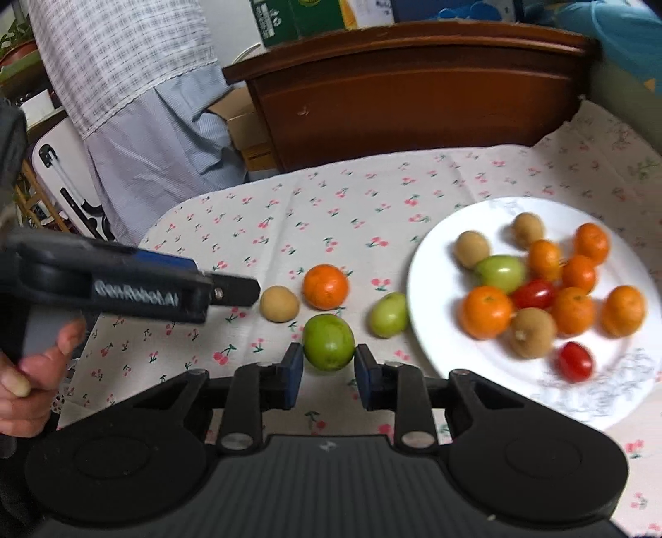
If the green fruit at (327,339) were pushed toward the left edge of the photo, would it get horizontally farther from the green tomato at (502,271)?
yes
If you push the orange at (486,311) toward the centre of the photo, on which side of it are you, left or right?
right
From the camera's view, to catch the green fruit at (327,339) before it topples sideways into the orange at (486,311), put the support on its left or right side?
right
